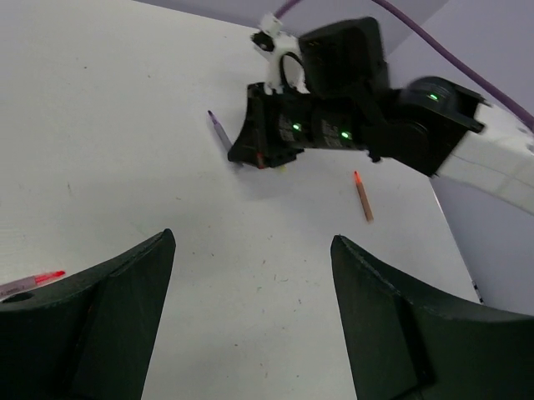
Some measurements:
Suppose the robot wants the pink-red pen at (27, 283) to leave its view as fast as possible. Should it rotate the camera left or right? Right
Which is horizontally closer to the right edge of the image, the dark purple pen at (218, 127) or the pink-red pen at (27, 283)? The dark purple pen
Moving your eyes upward from the bottom of the picture, which do you hit first: the pink-red pen at (27, 283) or the dark purple pen at (218, 127)? The pink-red pen
If the dark purple pen at (218, 127) and the pink-red pen at (27, 283) were towed in a line straight toward the camera, would the dark purple pen at (218, 127) be in front? No
Suppose a cable pulls the dark purple pen at (218, 127) and the pink-red pen at (27, 283) toward the lens at the same speed. Does the pink-red pen at (27, 283) arrive first? Yes
If the image is read out row by row starting from the top, is the pink-red pen at (27, 283) reached before the dark purple pen at (218, 127)? No
